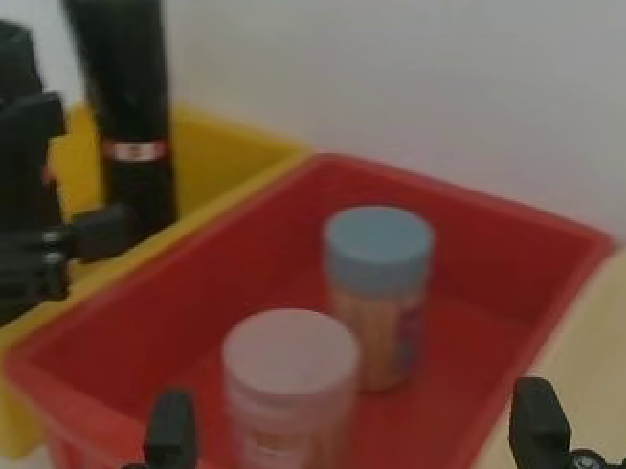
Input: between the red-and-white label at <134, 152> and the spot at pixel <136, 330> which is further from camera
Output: the red-and-white label at <134, 152>
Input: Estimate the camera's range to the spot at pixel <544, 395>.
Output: approx. 16.8 centimetres
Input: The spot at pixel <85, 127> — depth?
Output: approx. 48.3 centimetres
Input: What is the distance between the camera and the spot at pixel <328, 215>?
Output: approx. 44.5 centimetres
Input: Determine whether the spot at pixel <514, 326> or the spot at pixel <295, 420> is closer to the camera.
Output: the spot at pixel <295, 420>
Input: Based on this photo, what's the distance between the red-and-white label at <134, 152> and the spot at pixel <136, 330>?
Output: approx. 12.8 centimetres
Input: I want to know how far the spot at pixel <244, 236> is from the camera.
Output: approx. 39.1 centimetres
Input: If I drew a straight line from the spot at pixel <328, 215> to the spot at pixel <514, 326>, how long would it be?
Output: approx. 12.4 centimetres
